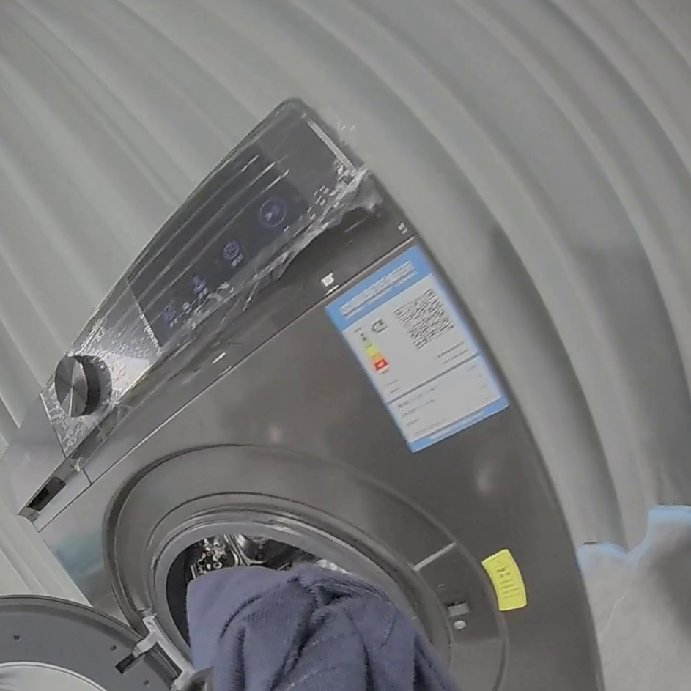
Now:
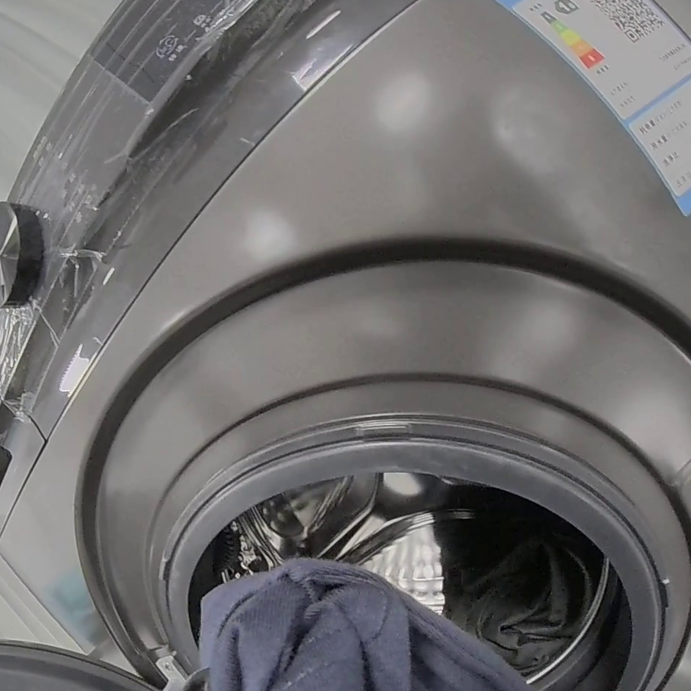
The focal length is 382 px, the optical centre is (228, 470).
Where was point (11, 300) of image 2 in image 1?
[80, 414]
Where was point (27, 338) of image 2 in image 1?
[87, 433]
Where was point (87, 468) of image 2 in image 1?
[114, 504]
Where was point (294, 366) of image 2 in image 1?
[223, 481]
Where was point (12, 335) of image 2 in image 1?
[76, 426]
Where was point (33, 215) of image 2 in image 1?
[94, 369]
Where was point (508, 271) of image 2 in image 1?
[317, 464]
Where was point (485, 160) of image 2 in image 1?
[310, 417]
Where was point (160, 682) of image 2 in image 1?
[143, 631]
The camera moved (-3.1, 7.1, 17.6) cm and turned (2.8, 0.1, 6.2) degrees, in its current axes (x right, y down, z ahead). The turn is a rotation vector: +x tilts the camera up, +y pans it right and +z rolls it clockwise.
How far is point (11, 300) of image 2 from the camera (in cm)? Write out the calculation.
Match in image 1: (80, 414)
Lens distortion: too large to triangulate
Depth by eye ≈ 17.7 cm
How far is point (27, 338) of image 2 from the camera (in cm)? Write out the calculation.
Match in image 1: (87, 433)
Lens distortion: too large to triangulate
Depth by eye ≈ 19.5 cm
